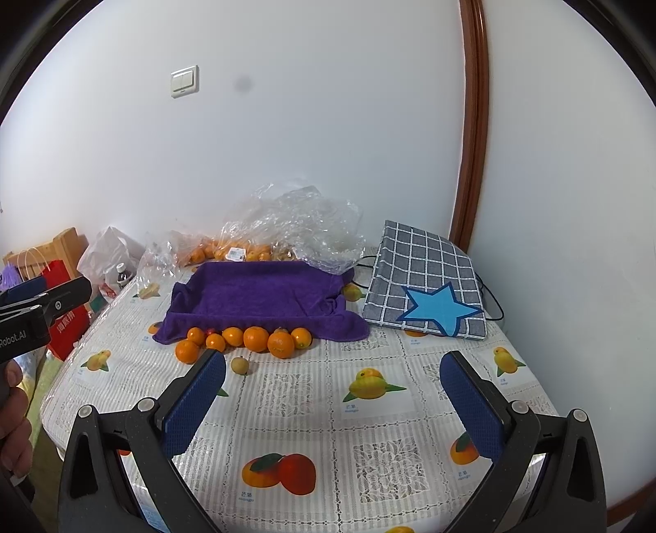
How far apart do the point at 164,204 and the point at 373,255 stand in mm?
663

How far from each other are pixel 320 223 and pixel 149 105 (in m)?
0.656

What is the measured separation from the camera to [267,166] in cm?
62.4

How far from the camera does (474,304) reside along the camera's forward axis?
44.9 centimetres

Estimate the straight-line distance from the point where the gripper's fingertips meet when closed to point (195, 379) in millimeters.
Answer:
72

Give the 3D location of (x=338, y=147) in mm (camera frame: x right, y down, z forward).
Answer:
(14, -346, 606)

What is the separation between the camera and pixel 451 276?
52.9 centimetres

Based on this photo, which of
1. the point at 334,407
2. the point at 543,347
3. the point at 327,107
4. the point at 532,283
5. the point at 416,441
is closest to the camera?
the point at 416,441

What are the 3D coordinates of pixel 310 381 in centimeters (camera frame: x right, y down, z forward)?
(-3.2, 14.7, 34.1)

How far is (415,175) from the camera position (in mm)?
652

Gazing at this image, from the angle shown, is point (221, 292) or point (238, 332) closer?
point (238, 332)

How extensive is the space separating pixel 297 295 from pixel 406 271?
0.244 metres

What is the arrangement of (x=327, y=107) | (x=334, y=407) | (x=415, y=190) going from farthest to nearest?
(x=415, y=190) → (x=327, y=107) → (x=334, y=407)

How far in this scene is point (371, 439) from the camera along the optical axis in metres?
0.259

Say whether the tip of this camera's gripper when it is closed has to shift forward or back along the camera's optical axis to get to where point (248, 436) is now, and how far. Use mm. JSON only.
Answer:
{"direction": "forward", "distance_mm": 126}

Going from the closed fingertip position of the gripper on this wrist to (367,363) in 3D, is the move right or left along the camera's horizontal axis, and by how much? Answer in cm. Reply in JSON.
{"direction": "right", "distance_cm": 5.2}

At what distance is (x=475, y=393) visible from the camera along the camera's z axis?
0.243 feet

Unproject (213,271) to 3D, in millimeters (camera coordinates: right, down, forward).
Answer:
(-287, -18, 562)

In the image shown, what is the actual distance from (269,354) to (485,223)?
63.2cm

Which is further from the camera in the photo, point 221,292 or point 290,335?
point 221,292

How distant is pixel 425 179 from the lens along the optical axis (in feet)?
2.155

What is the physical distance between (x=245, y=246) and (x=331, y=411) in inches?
19.63

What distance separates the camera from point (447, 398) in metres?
0.297

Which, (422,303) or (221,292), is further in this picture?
(221,292)

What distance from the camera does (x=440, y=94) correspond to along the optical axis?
0.512 metres

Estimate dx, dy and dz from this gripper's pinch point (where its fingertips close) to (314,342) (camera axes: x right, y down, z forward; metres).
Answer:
(-0.032, 0.069, 0.281)

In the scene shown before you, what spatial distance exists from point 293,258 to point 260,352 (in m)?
0.290
